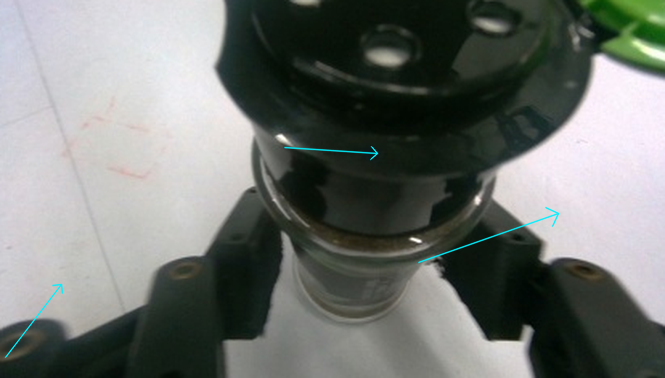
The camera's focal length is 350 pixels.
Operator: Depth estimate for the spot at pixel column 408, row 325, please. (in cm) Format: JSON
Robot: {"value_cm": 11.7}
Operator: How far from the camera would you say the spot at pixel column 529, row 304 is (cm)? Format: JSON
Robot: {"value_cm": 7.1}
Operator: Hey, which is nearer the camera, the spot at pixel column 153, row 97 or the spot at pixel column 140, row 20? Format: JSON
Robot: {"value": "spot at pixel column 153, row 97"}
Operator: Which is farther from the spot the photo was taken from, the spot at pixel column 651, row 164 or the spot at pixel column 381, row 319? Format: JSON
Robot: {"value": "spot at pixel column 651, row 164"}
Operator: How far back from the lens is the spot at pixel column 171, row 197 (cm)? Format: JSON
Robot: {"value_cm": 14.0}
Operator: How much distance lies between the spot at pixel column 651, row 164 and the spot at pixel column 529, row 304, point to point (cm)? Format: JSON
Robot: {"value_cm": 12.3}
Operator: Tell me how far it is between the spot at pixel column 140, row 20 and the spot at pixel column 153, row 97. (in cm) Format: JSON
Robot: {"value_cm": 6.0}
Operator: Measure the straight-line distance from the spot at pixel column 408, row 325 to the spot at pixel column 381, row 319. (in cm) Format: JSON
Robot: {"value_cm": 0.9}
